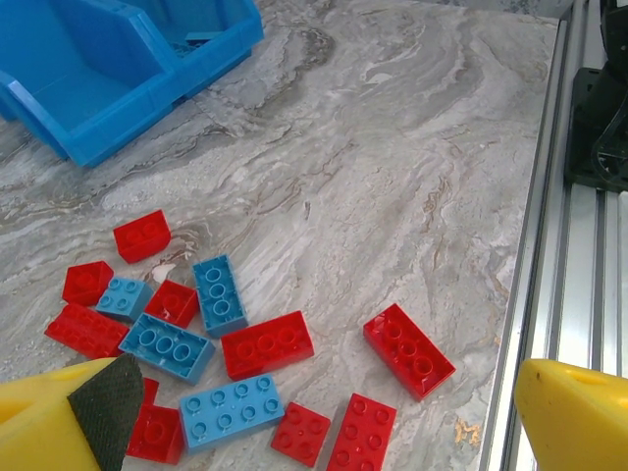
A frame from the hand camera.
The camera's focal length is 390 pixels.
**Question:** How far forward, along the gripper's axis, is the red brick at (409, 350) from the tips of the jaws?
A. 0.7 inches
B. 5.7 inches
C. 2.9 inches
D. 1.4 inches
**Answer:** B

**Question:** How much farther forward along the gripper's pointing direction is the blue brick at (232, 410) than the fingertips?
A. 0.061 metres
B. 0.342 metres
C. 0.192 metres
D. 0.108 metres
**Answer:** D

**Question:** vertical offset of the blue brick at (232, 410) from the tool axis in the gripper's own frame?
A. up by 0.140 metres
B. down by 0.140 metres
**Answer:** B

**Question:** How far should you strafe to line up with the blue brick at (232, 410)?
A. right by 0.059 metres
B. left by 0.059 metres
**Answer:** B

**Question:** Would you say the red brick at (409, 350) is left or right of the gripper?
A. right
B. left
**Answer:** A

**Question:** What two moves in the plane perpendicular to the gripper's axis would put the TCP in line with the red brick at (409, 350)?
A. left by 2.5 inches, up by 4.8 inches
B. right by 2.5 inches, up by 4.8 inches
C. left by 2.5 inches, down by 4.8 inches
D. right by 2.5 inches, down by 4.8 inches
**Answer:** D

